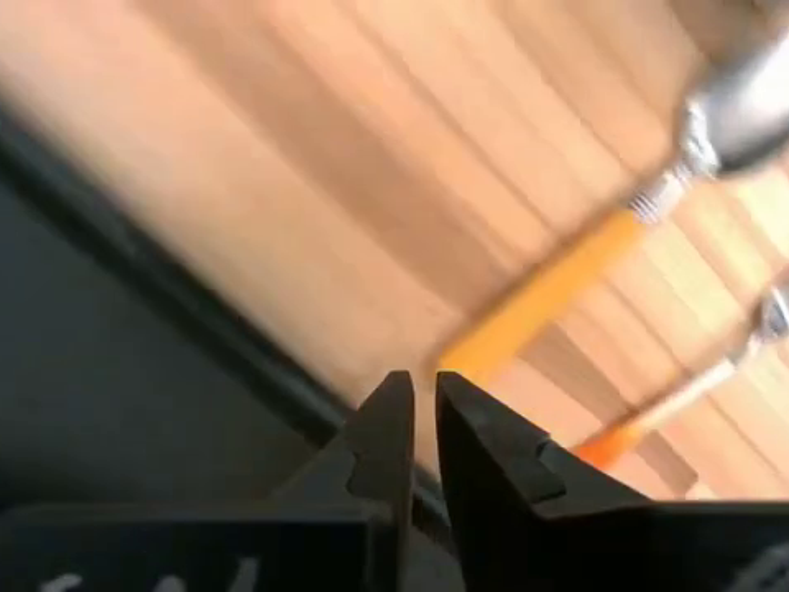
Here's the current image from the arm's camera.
If the gripper ignored the item closer to the image's bottom edge, which of the spoon located at [679, 181] or the fork located at [729, 362] would it pick?
=> the spoon
To move the fork located at [729, 362] to the centre of the picture, should it be slid left or right?
=> left
